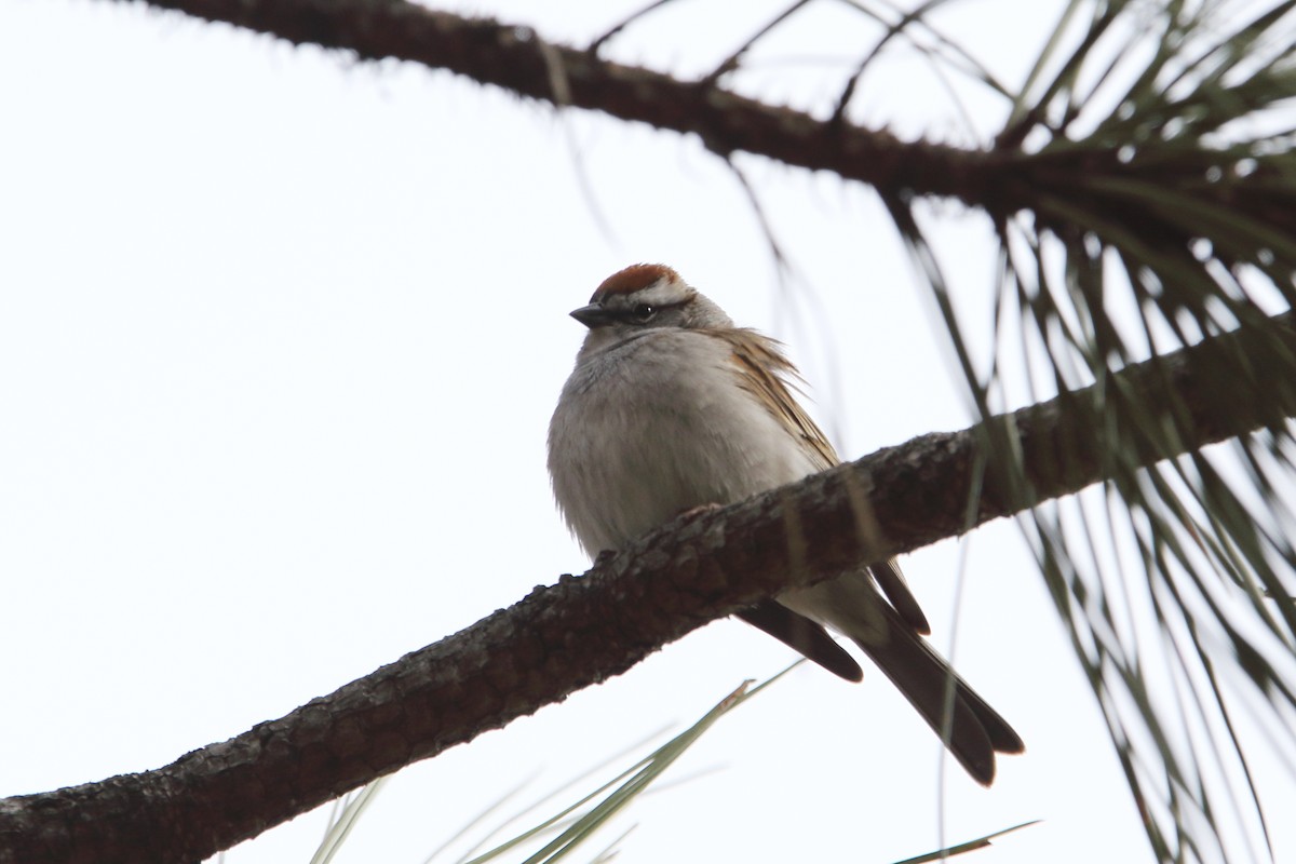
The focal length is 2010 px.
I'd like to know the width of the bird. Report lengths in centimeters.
5.1 centimeters
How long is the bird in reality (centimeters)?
12.3 centimeters
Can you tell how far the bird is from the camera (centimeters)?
38.3 centimeters
